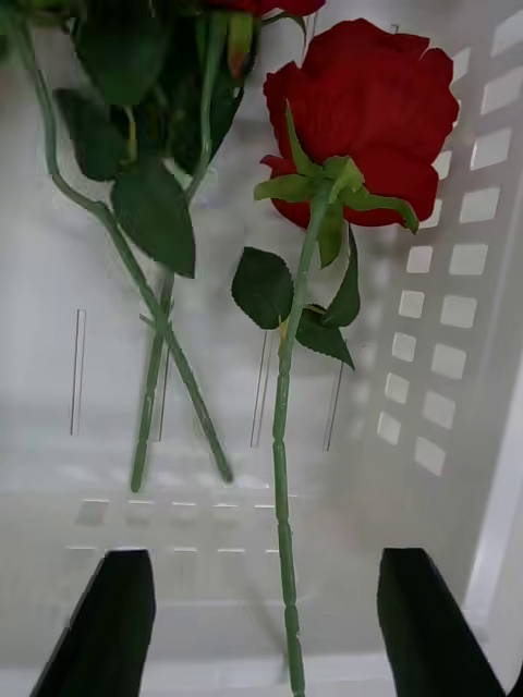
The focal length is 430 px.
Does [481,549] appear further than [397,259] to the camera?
No

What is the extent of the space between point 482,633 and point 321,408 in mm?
135

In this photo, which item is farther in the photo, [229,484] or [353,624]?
[229,484]

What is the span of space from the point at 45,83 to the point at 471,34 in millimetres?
212

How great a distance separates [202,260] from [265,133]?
3.07 inches

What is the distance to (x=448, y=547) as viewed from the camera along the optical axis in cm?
19.7

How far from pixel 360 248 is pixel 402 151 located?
3.01 inches

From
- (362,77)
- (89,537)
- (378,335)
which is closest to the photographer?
(362,77)

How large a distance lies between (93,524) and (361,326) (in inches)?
7.48

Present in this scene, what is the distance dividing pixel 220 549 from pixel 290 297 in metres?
0.137

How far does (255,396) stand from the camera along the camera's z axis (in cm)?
26.0

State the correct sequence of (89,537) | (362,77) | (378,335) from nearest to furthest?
(362,77) → (89,537) → (378,335)

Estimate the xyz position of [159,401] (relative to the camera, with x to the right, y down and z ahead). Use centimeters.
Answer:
(-5.6, 3.0, 25.1)

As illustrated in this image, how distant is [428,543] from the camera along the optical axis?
8.34 inches

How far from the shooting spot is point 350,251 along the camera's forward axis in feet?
0.759

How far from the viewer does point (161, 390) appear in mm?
250

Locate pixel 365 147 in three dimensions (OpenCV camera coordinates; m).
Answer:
(0.046, -0.084, 0.177)

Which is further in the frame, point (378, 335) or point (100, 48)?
point (378, 335)

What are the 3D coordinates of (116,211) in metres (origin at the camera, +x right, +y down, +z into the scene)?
(-0.068, -0.068, 0.208)

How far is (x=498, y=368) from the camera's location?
180mm

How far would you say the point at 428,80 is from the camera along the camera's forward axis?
171mm

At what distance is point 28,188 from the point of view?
0.723 feet

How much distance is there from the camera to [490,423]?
0.182 meters
